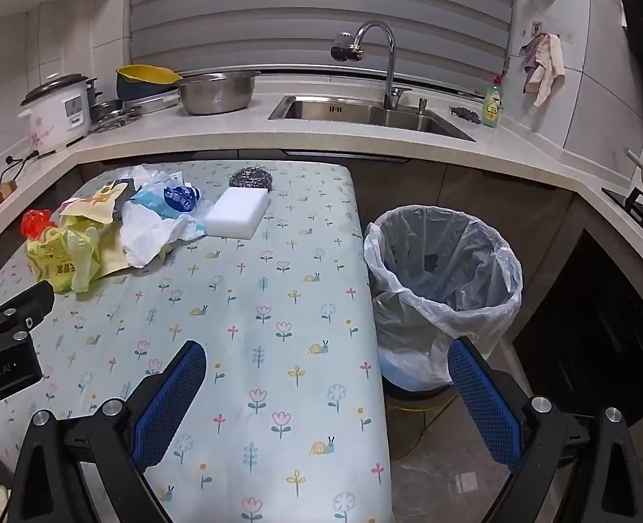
| camera depth of the point at (380, 305) | 379 millimetres |
| depth separation the point at (243, 180) to the point at (444, 441) | 337 millimetres |
| the point at (178, 47) or the point at (373, 163) in front | The point at (373, 163) |
| deeper of the point at (160, 392) and the point at (276, 295) | The point at (276, 295) |
